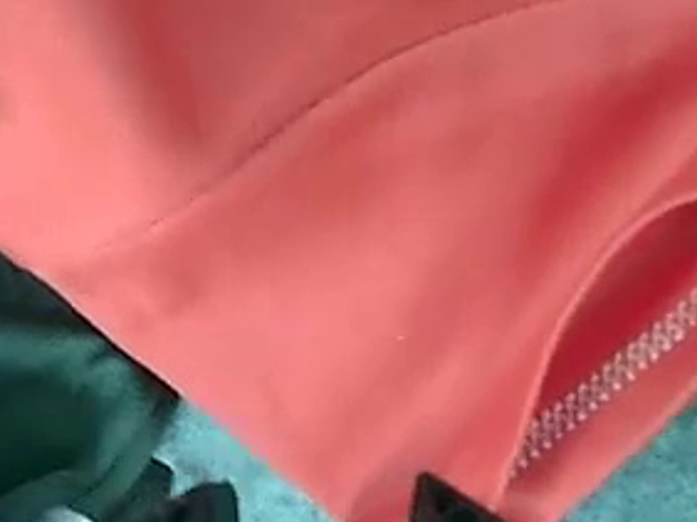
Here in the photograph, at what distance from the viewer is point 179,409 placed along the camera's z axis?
0.681 ft

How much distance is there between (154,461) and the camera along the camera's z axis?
7.74 inches

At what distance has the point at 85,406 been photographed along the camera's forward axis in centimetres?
19.1

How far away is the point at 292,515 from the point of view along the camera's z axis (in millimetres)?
217
